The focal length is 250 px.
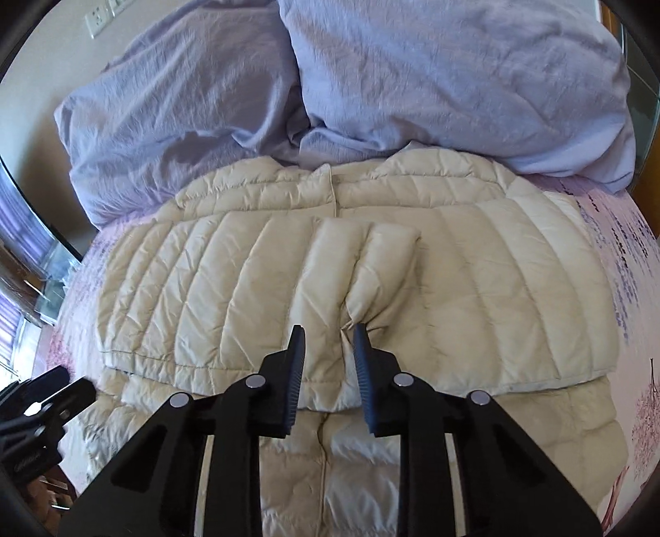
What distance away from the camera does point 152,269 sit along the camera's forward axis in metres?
0.212

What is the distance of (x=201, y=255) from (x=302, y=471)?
18.1cm

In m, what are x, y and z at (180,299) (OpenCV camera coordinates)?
(-0.120, 0.025, 0.179)

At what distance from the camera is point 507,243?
0.173 m

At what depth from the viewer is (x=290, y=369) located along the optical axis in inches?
3.40

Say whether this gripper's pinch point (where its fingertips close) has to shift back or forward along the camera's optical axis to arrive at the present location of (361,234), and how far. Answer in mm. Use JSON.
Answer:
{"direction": "forward", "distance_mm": 47}

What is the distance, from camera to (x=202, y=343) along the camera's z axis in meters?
0.157

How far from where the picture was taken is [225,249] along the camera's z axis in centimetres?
18.9

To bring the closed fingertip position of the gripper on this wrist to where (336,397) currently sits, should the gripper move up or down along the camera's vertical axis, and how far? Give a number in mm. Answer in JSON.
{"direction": "down", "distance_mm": 39}

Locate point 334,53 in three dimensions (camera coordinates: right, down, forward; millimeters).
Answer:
(5, -227, 199)

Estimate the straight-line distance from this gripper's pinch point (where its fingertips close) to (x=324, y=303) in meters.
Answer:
0.031

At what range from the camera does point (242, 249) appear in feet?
0.603

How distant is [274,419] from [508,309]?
0.162 meters

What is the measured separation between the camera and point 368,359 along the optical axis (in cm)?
9.1

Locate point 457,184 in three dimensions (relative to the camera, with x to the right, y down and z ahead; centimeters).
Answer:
(13.7, -8.9, 23.8)

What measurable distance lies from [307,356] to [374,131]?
0.240 metres

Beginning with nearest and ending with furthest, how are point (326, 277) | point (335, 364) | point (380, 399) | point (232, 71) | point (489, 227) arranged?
1. point (380, 399)
2. point (335, 364)
3. point (326, 277)
4. point (489, 227)
5. point (232, 71)

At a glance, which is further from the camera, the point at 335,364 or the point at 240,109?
the point at 240,109

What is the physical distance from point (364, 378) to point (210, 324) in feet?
0.402

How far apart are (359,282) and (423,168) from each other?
0.171 metres

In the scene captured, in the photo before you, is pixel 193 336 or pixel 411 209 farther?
pixel 411 209

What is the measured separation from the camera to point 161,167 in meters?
0.309

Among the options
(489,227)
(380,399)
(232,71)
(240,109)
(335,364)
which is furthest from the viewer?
(240,109)

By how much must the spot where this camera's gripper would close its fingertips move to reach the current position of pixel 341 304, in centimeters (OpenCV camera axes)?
(0.6, -1.5, 2.5)

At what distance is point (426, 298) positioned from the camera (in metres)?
0.166

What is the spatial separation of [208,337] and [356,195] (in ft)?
0.618
